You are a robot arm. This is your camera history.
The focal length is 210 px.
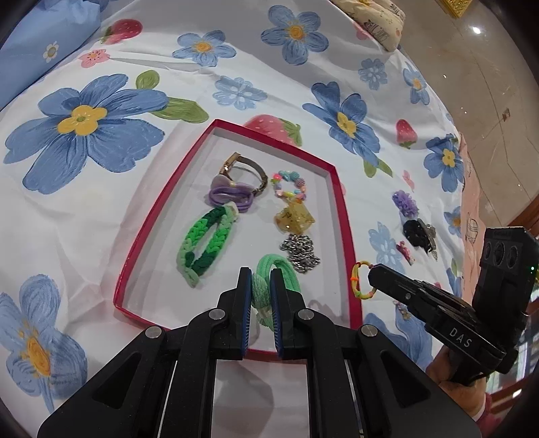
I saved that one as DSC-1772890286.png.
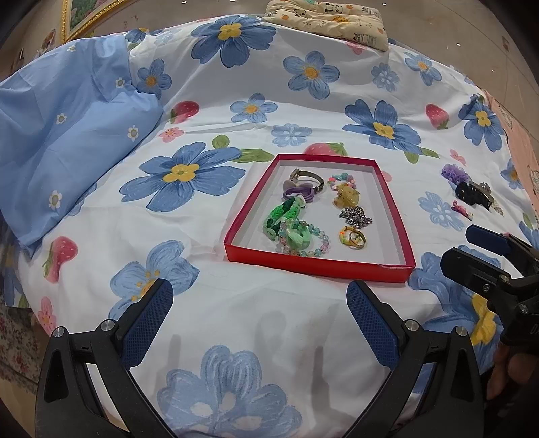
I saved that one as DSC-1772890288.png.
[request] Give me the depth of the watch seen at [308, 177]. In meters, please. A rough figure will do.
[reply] 0.38
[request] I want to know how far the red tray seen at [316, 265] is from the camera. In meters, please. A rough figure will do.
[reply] 0.19
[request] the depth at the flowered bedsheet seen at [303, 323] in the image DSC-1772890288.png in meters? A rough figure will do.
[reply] 0.14
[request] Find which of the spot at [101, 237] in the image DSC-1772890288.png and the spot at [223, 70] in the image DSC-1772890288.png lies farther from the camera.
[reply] spot at [223, 70] in the image DSC-1772890288.png
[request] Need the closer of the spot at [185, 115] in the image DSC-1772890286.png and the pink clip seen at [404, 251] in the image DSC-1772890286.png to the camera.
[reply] spot at [185, 115] in the image DSC-1772890286.png
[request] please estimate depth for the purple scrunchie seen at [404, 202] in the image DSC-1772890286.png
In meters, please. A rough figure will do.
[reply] 0.42
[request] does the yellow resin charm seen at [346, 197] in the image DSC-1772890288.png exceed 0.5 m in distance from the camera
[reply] no
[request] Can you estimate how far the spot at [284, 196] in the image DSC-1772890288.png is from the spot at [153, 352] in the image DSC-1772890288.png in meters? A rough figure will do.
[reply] 0.27
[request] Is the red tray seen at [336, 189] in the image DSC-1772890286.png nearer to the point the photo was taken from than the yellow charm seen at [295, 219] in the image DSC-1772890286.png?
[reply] no
